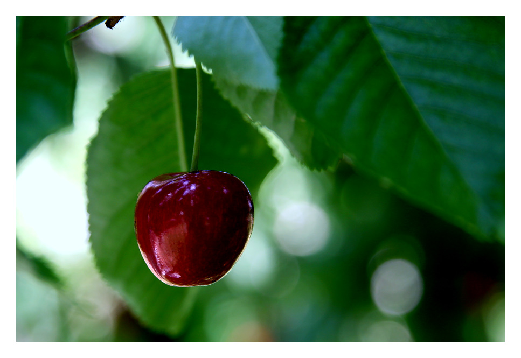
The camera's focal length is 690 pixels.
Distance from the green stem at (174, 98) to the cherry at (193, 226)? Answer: roughly 4.0 cm
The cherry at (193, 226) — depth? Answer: roughly 12.2 cm
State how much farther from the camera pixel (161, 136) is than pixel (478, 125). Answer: roughly 4.9 cm
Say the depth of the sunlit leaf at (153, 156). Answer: roughly 15.6 cm
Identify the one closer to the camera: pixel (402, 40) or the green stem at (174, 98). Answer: pixel (402, 40)
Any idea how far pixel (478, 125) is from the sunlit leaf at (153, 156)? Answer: roughly 7.6 cm
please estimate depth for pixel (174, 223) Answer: roughly 12.3 cm
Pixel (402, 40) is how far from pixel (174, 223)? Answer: roughly 5.0 cm
